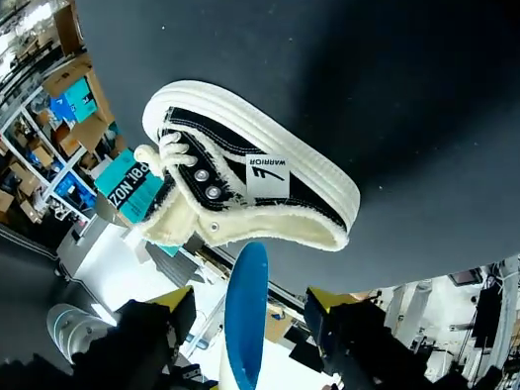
> For a two-finger grasp, how wide is the white tag at (267,169)? (in centimetres)
3.2 cm
